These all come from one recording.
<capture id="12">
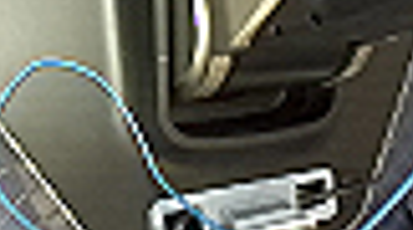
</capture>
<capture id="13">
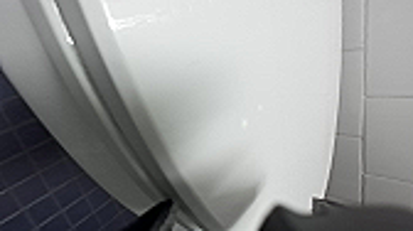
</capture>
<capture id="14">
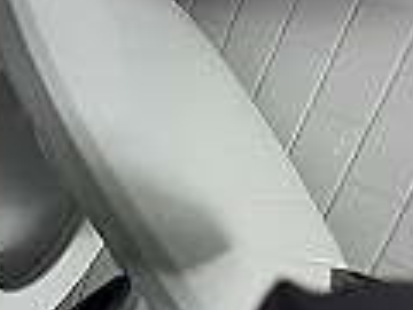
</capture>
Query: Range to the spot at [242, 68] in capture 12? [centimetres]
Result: 37.6 cm
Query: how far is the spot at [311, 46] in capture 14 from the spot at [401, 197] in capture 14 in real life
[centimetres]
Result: 21.0 cm
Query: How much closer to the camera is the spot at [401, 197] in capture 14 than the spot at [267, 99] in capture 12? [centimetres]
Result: 15.6 cm
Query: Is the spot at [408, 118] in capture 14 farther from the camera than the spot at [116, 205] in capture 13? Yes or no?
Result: no
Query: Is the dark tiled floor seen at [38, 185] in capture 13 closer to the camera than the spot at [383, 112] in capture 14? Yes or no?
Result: no
